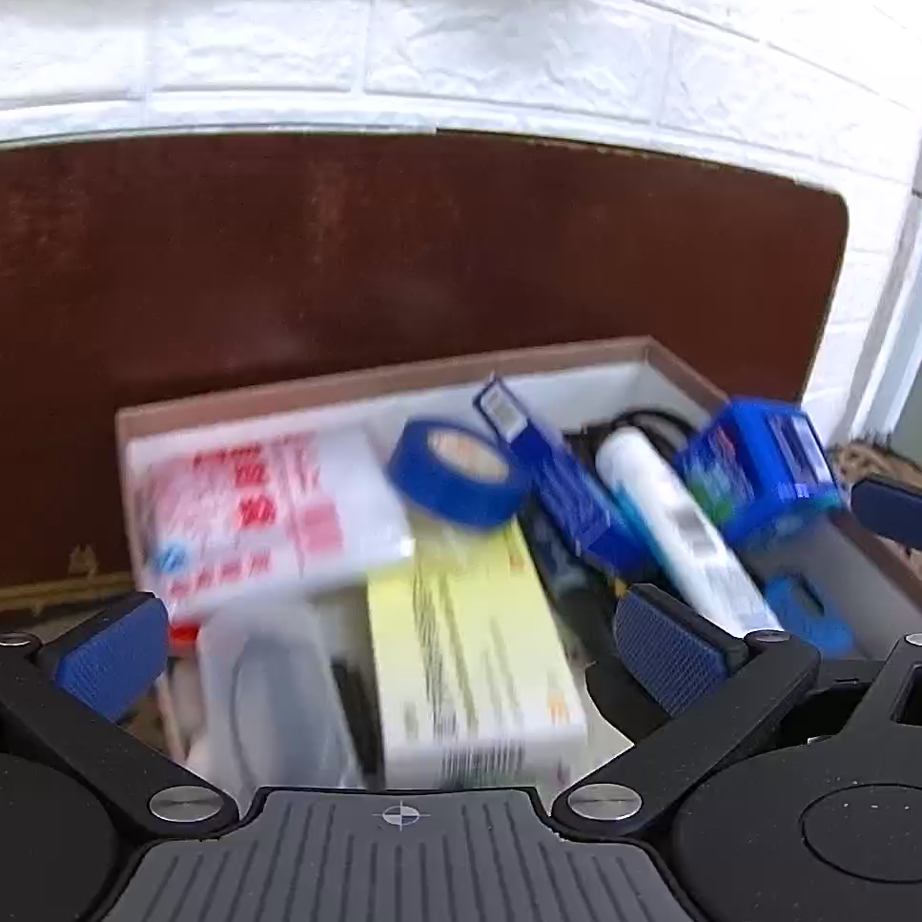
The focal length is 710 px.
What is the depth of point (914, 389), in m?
0.71
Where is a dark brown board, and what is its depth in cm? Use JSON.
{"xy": [174, 293], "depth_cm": 29.5}
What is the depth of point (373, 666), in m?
0.24
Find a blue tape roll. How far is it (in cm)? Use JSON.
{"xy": [456, 471], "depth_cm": 27.2}
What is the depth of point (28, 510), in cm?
31.6
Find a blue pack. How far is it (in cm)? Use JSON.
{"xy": [761, 468], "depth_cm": 27.0}
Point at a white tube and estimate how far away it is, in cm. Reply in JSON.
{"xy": [675, 522], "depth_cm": 27.3}
